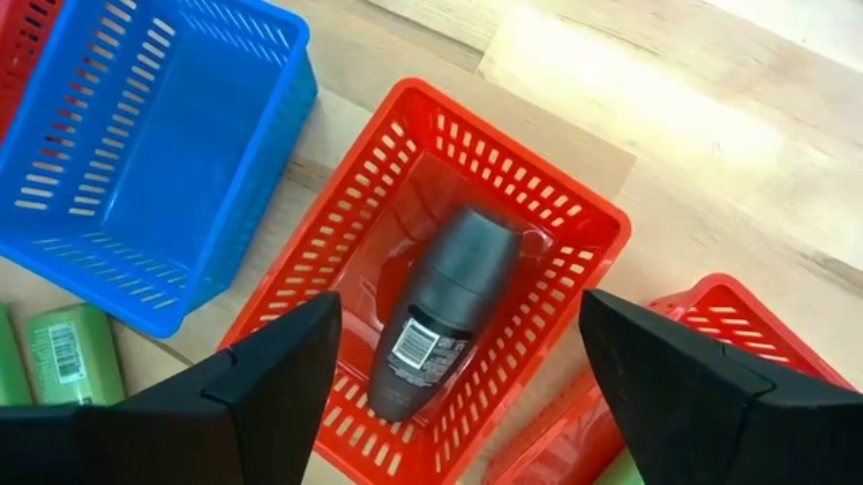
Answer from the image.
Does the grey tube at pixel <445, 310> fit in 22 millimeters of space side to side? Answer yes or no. no
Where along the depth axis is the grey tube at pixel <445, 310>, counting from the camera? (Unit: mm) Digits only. 191
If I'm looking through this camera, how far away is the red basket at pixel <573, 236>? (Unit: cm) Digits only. 20.9
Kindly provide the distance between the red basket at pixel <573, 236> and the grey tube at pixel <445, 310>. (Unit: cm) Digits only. 7.2
